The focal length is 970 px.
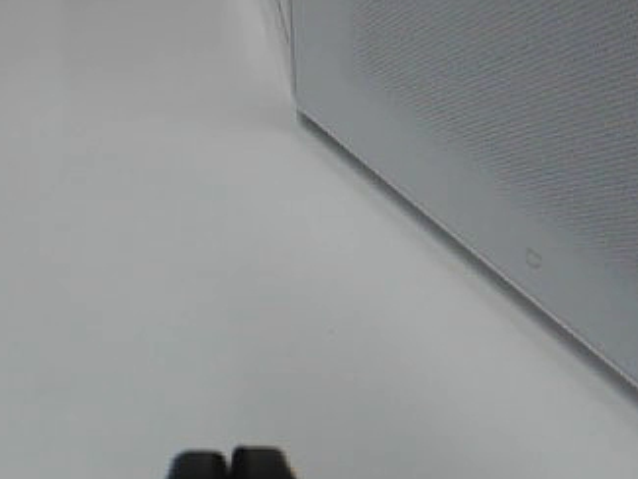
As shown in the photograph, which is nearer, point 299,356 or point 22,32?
point 299,356

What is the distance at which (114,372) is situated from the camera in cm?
44.0

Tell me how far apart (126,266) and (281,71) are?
6.75 inches

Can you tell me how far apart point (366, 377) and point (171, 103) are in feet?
0.74

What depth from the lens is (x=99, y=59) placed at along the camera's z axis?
1.976ft

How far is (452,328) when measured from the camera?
454mm

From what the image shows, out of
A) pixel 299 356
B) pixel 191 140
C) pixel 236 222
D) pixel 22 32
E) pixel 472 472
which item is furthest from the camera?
pixel 22 32

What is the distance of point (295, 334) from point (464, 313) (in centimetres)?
7.9

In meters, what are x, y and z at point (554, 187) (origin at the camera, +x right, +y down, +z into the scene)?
(0.093, -0.020, 0.398)

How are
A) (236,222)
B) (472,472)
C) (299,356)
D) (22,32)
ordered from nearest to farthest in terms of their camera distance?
1. (472,472)
2. (299,356)
3. (236,222)
4. (22,32)

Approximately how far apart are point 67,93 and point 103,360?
0.677 ft

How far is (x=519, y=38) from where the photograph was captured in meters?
0.37

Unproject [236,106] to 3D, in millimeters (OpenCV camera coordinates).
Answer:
(-48, -78, 567)

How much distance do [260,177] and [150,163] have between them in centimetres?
6.3

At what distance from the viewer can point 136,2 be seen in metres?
0.64

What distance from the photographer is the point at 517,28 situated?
37.3cm

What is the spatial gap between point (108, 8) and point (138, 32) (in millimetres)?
35

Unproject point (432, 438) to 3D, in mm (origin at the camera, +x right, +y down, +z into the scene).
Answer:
(48, 84, 414)

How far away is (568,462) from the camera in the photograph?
40.7 cm

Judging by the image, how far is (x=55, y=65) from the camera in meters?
0.60

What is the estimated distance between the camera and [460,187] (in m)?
0.46

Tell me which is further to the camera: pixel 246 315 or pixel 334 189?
pixel 334 189

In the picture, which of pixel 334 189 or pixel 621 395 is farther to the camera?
pixel 334 189
